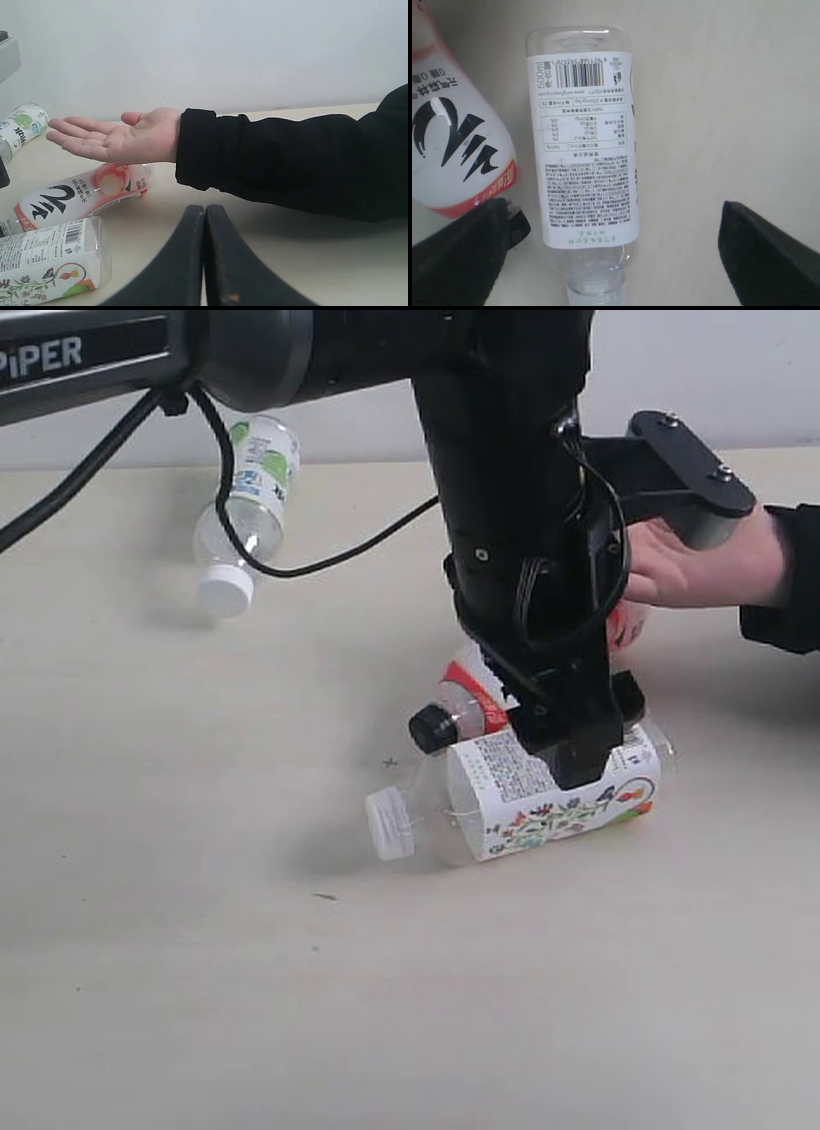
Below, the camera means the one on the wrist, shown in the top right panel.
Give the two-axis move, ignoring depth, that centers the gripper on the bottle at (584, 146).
1.8 cm left / 0.8 cm up
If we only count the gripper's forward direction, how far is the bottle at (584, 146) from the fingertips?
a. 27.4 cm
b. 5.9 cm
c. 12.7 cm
b
